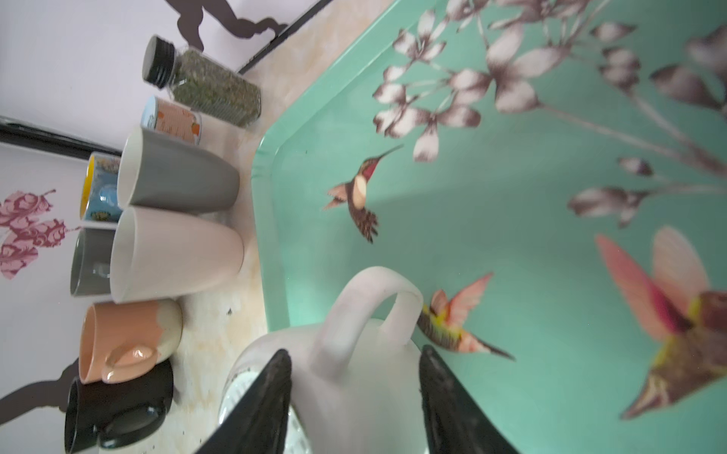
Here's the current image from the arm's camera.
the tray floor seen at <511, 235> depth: 13 centimetres
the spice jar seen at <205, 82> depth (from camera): 26 centimetres
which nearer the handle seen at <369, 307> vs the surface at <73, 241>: the handle seen at <369, 307>
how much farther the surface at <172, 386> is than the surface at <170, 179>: 12 centimetres
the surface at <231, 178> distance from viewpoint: 31 centimetres
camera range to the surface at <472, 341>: 14 centimetres
